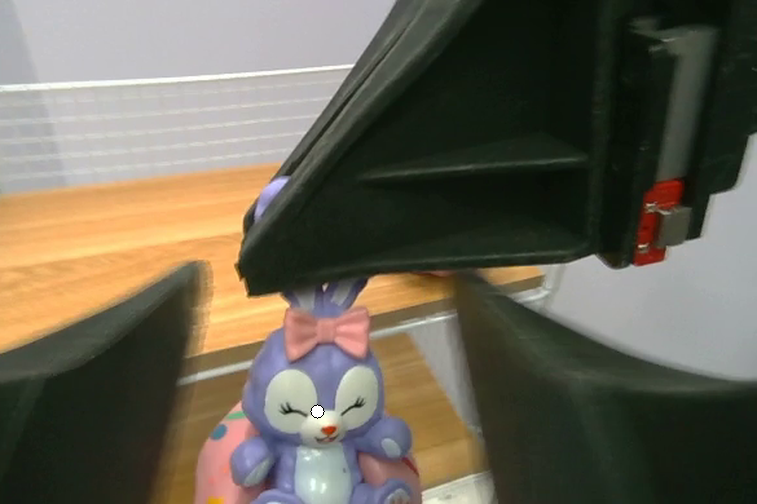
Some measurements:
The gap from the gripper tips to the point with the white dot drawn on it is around 4 centimeters.
